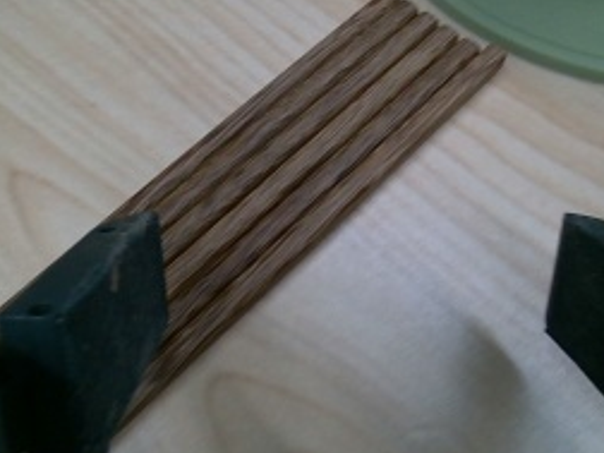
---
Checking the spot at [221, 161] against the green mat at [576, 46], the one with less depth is the spot at [221, 161].
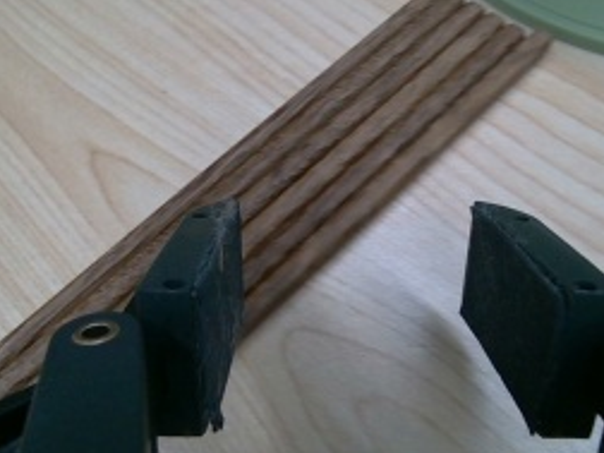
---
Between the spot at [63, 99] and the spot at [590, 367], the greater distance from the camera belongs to the spot at [63, 99].
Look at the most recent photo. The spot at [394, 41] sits 16 cm from the camera.
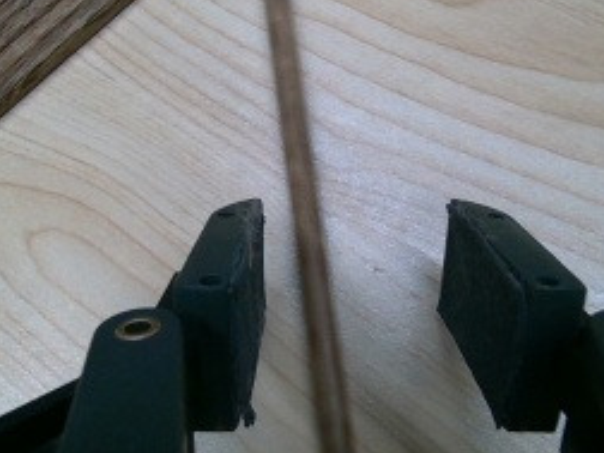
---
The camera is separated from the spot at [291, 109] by 13 cm.
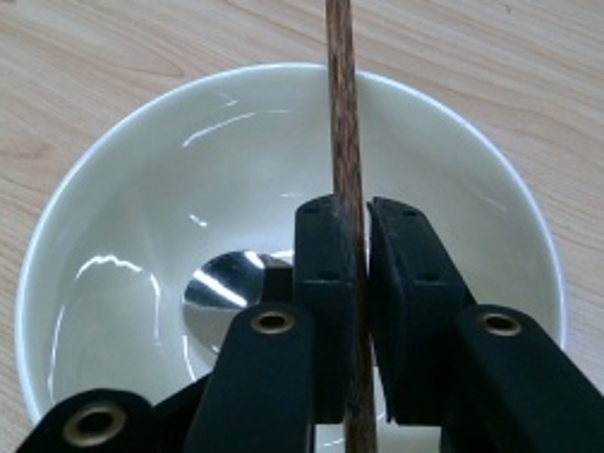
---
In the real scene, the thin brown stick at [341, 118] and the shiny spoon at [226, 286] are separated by 7 cm, point to point.
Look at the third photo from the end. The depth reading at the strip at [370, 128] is 14 cm.
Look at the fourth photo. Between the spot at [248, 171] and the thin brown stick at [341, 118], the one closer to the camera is the thin brown stick at [341, 118].
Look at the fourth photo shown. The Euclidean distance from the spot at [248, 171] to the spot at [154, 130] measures 4 cm.
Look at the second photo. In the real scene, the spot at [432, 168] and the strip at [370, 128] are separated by 2 cm, point to point.
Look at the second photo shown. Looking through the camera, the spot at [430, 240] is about 13 cm away.
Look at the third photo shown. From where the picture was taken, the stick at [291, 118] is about 13 cm away.
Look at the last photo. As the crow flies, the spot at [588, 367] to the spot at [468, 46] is 15 cm.
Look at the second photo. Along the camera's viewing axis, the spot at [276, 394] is 11 cm out.
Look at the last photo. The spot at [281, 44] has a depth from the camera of 24 cm.
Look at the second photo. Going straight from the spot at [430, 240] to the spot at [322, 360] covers 4 cm.
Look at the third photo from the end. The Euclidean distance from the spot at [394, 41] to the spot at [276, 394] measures 11 cm.
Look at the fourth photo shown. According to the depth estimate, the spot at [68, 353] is 12 cm from the camera.
